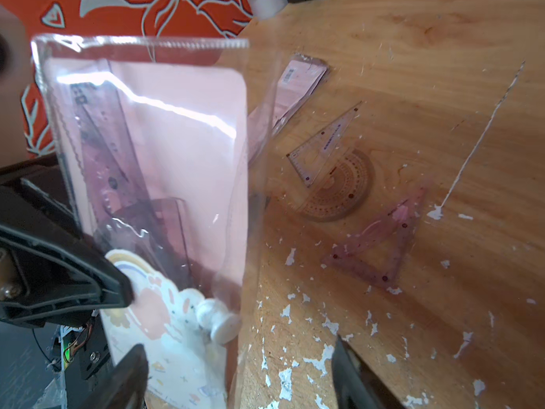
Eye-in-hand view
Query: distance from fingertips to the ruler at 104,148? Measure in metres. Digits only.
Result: 0.086
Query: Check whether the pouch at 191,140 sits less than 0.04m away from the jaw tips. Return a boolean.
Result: False
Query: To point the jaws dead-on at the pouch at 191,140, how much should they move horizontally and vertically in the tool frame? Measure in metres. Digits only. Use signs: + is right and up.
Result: -0.017, 0.068
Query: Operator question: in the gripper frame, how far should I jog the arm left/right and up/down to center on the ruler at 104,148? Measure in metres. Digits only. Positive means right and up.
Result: -0.050, 0.063
